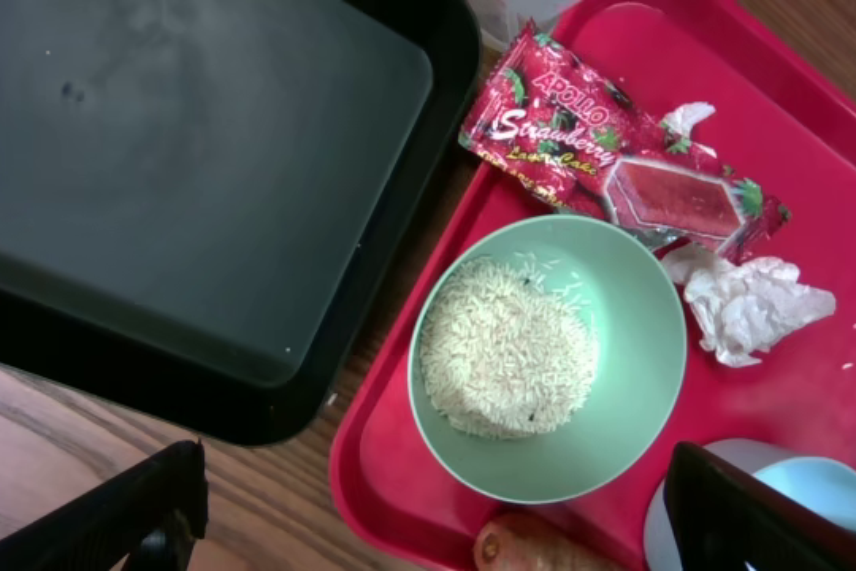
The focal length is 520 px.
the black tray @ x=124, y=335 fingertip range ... 176 mm
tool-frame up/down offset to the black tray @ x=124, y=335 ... down 39 mm
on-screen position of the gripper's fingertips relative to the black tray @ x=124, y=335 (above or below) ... below
